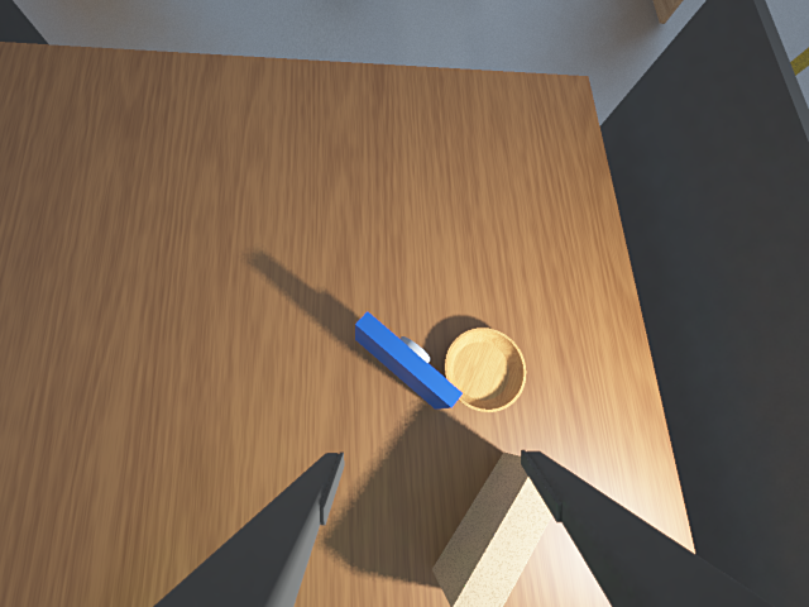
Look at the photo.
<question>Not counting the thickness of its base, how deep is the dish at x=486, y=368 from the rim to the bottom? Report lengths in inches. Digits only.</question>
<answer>0.8</answer>
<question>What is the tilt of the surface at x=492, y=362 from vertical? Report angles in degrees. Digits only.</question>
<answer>90</answer>
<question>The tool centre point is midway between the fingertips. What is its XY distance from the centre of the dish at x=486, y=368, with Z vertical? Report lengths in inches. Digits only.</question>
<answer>6.6</answer>
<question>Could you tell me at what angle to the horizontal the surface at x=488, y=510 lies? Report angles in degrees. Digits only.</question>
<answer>90</answer>
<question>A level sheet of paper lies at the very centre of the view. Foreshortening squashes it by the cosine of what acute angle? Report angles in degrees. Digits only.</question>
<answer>17</answer>
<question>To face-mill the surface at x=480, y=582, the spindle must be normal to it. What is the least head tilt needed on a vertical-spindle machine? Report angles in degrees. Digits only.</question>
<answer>0</answer>
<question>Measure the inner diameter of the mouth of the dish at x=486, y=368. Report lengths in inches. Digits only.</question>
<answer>4.3</answer>
